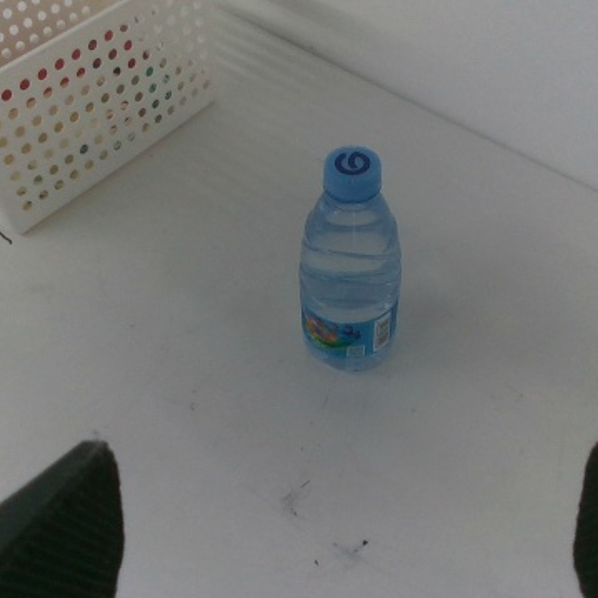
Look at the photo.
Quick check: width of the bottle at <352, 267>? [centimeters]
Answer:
6.0 cm
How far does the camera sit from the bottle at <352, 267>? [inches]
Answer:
17.3 in
